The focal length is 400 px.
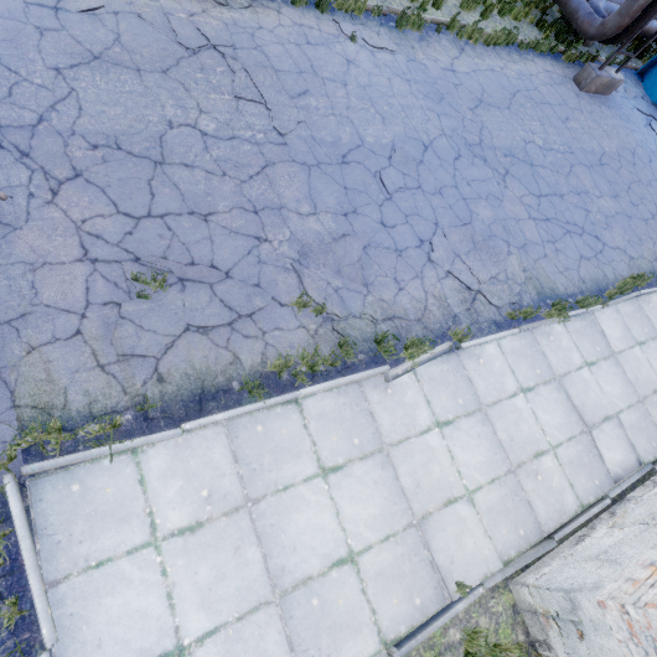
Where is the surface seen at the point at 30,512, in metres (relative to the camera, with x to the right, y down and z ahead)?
(-2.87, 1.77, 3.65)

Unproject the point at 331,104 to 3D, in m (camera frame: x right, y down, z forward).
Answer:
(0.04, -4.49, 8.15)

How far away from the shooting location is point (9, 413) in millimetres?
3904

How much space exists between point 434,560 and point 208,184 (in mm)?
6182

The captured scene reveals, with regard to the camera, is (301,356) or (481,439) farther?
(481,439)

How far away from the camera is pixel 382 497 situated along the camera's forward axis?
5.12 m

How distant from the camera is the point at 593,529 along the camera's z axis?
6.03 metres

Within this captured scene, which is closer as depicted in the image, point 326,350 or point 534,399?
point 326,350

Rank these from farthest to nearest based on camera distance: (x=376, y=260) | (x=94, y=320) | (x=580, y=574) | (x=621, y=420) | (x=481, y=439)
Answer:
(x=621, y=420), (x=376, y=260), (x=481, y=439), (x=580, y=574), (x=94, y=320)

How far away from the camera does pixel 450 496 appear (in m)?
5.53

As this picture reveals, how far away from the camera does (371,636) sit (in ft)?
14.4

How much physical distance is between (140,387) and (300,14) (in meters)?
9.08

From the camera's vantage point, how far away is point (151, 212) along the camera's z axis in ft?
18.1

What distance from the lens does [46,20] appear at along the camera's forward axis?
618 cm

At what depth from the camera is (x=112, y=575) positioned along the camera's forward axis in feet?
12.1

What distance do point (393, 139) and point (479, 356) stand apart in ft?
16.0

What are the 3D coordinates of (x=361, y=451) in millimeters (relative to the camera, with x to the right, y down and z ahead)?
(429, 1658, 5270)

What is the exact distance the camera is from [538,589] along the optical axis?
4.93 meters

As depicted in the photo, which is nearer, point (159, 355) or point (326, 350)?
point (159, 355)

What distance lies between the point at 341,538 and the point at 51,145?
6395 millimetres

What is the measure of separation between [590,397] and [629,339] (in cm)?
234

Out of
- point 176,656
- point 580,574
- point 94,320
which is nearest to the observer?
point 176,656

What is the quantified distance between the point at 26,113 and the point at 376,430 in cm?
650
